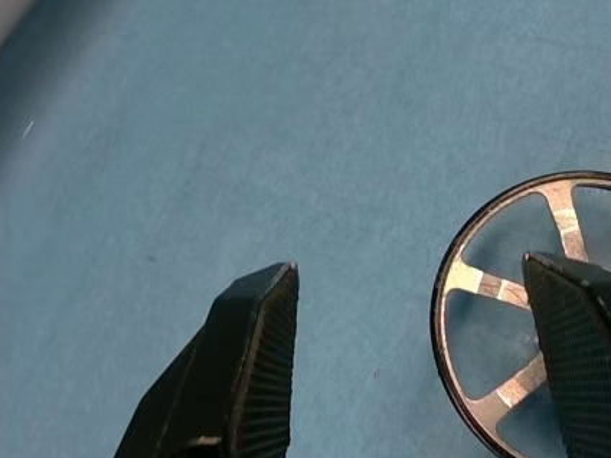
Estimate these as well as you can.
From the camera, how far is pixel (26, 213), in cm? Digits only. -> 33.3
Checking: how far is pixel (238, 190) from pixel (408, 272), in cm? Digits only. -> 9.6
From the camera's point of view, is pixel (238, 190) or pixel (581, 98) farther away? -> pixel (238, 190)
Depth ordering question: pixel (549, 274) in front of pixel (238, 176) relative to the camera? (Y/N) -> Y
Distance of pixel (375, 408) from the lens, in cm? Digits only. -> 20.3
